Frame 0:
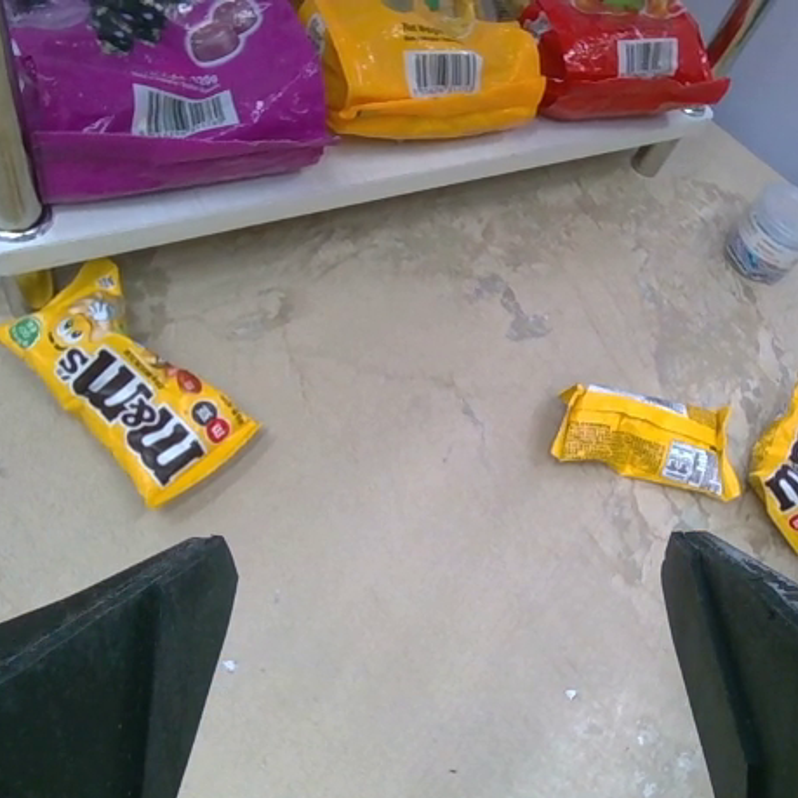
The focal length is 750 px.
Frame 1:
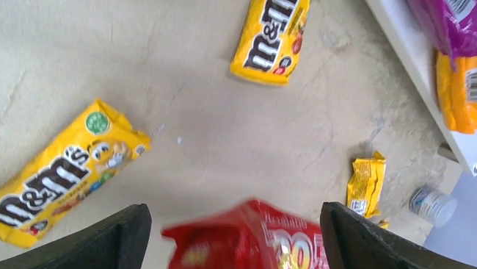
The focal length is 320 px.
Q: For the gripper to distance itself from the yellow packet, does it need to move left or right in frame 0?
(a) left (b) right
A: b
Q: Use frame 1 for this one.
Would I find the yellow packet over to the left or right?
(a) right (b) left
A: b
